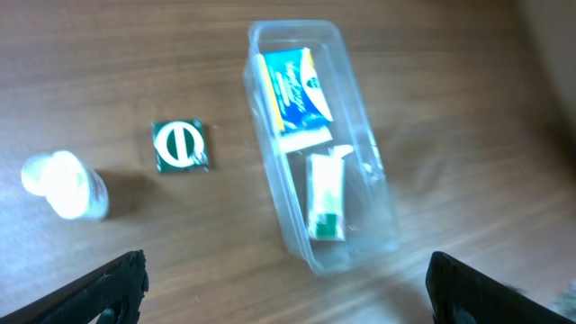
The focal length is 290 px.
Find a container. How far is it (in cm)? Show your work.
Position in the image: (333, 256)
Endpoints: (284, 21), (351, 268)
Size in pixels = √((351 - 284)² + (268 - 21)²) = 256 px
Actual size ≈ 36.1 cm
Depth = focal length × actual size / size in pixels = 290 × 36.1 / 256 = 40.9 cm
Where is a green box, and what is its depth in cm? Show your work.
Position in the image: (178, 140)
Endpoints: (177, 120), (183, 171)
Size in pixels = √((183 - 177)² + (171 - 120)²) = 51 px
Actual size ≈ 6.6 cm
Depth = focal length × actual size / size in pixels = 290 × 6.6 / 51 = 37.5 cm
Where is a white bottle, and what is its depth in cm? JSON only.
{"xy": [58, 179], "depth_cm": 24.3}
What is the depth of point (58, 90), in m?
0.36
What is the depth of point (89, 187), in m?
0.28
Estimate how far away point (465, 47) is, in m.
0.62
